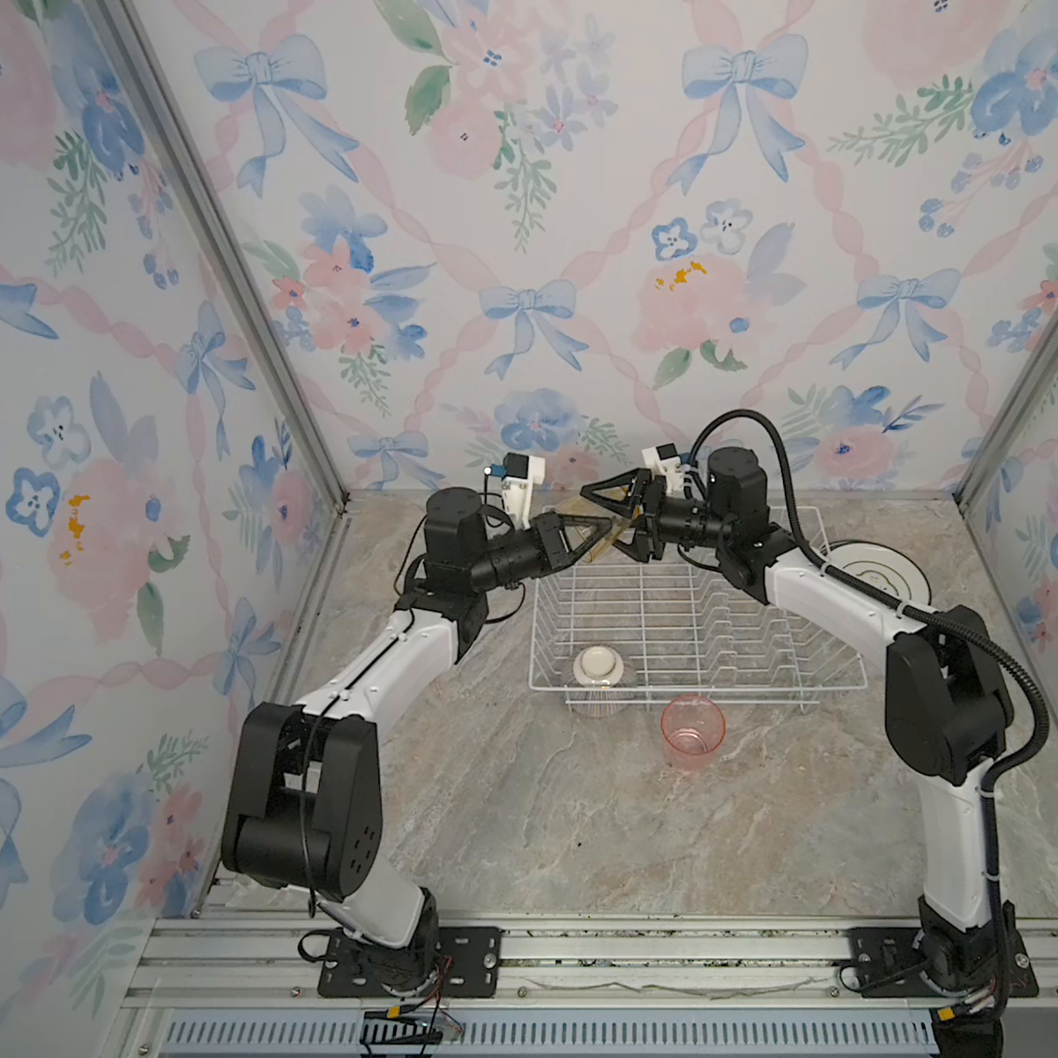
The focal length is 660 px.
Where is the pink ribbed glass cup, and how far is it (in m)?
(697, 729), 0.929 m
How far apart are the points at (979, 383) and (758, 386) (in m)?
0.36
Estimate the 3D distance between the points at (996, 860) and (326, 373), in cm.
110.1
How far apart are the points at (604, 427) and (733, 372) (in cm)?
23.9
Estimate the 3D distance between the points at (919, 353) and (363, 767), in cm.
100.2
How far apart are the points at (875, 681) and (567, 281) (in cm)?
74.7
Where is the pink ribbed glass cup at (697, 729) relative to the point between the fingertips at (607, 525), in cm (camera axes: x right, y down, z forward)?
12.7, 28.2, 12.0
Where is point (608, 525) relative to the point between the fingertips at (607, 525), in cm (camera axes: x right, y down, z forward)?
0.2, 0.1, -1.1
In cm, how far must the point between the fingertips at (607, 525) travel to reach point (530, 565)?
11.8
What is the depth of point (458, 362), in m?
1.06
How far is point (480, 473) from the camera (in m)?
1.23
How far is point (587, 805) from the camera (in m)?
0.87
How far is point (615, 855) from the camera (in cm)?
83.3
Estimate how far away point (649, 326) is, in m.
1.01
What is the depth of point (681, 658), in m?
1.02
